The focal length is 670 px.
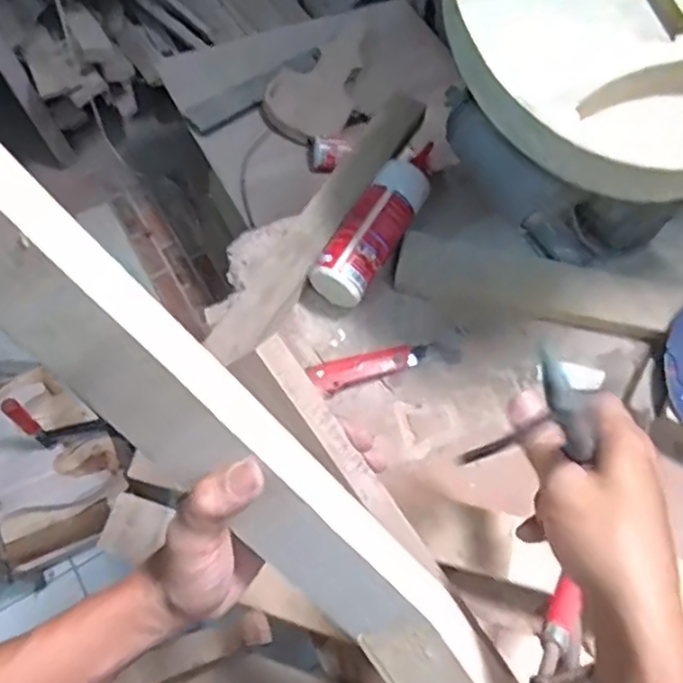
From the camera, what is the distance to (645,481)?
34.5 cm

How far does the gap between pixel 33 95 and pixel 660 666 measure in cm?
168.3

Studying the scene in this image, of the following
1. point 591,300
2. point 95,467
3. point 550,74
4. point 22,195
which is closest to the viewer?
point 22,195

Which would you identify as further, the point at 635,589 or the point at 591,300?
the point at 591,300

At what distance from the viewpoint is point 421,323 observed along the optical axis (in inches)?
30.03

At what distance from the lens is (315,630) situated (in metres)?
0.650

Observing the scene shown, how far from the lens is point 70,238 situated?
12.01 inches

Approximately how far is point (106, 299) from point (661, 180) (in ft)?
1.360

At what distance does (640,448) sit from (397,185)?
1.639 feet

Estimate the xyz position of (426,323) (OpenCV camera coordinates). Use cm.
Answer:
(9.7, -2.1, 76.2)

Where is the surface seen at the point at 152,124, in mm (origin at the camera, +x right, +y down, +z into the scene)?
(-510, -586, 1817)

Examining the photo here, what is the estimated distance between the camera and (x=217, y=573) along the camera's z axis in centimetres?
35.6

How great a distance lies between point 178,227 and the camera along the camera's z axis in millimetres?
1656

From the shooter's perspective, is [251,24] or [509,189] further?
[251,24]

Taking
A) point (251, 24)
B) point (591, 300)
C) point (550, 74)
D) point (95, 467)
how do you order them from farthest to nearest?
point (251, 24)
point (95, 467)
point (591, 300)
point (550, 74)

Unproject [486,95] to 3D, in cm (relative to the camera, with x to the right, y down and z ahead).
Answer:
(11.9, -20.3, 55.4)

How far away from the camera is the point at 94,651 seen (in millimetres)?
364

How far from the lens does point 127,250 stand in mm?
1596

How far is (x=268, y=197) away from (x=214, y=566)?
3.284 ft

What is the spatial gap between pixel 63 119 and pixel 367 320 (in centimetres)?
119.3

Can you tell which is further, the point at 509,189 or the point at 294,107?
the point at 294,107

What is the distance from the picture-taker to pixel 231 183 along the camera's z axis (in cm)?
132.3

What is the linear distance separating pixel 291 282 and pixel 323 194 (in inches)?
4.86
